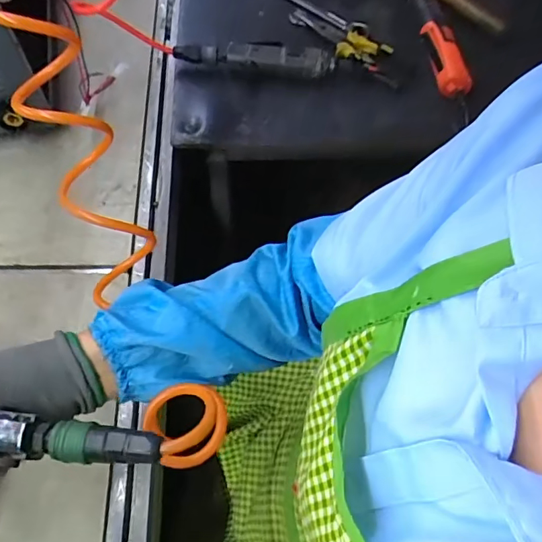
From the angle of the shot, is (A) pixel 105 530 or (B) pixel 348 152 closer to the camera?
(A) pixel 105 530

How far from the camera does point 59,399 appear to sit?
35.7 cm

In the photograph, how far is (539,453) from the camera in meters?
0.216

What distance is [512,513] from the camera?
17.9 centimetres

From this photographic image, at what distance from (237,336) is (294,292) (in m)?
0.060

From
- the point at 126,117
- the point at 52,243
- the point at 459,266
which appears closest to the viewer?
the point at 459,266

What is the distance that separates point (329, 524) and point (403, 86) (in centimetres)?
60.2

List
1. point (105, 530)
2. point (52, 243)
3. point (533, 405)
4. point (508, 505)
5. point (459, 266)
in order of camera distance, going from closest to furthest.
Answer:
point (508, 505)
point (533, 405)
point (459, 266)
point (105, 530)
point (52, 243)

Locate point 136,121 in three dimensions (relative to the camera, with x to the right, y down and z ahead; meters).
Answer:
(-0.185, -0.204, 0.667)

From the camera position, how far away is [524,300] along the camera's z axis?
21.6 centimetres

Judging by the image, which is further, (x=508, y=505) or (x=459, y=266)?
(x=459, y=266)

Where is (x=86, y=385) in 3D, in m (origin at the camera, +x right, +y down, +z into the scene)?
(-0.141, 0.087, 0.366)

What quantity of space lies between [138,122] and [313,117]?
240mm

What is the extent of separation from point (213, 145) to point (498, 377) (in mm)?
535

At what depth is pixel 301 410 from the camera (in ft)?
1.957

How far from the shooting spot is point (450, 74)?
675mm

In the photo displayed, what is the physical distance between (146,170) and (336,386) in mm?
447

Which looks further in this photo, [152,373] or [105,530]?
[105,530]

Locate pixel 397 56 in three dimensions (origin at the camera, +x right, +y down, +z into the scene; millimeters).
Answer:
(178, -302, 701)

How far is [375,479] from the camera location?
10.67 inches

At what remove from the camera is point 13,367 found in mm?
346

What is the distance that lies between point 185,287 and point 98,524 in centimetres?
26.6

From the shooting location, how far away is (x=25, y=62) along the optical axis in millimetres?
554
